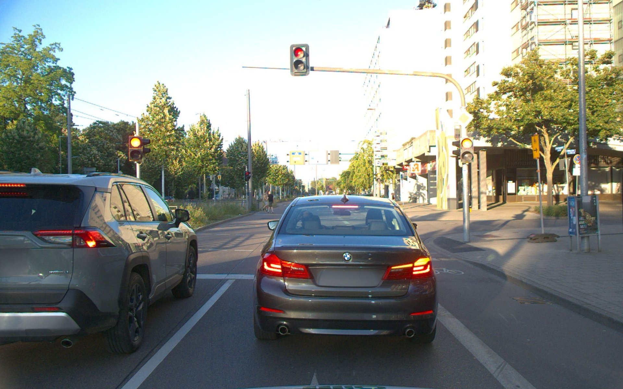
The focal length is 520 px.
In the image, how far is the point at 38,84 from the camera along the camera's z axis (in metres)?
61.6

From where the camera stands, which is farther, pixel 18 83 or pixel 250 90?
pixel 18 83

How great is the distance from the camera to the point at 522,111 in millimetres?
31763

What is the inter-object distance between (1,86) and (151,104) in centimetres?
4801

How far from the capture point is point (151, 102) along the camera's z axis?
25619mm

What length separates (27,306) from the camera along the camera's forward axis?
409cm

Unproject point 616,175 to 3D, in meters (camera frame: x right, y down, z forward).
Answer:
(27.23, -1.40, 47.54)

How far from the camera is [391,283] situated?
4.50m

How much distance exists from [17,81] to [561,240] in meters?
65.8

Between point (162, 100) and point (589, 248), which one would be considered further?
point (162, 100)

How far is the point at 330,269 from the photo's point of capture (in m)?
4.56

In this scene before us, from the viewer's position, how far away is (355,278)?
14.9ft

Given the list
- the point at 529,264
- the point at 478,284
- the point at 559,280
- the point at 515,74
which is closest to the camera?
the point at 559,280

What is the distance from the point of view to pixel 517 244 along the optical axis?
1469cm

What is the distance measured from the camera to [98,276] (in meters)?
4.25

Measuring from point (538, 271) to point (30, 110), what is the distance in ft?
227

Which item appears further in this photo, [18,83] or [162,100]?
[18,83]

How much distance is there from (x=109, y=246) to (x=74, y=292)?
1.49 feet

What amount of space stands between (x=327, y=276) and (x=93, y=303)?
1924mm

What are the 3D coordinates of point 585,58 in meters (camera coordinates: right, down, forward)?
(6.30, -2.96, 12.27)

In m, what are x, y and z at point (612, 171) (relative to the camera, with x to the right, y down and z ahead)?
(26.81, -1.74, 47.52)

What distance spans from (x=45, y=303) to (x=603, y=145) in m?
39.7

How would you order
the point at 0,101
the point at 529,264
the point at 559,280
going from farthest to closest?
the point at 0,101, the point at 529,264, the point at 559,280
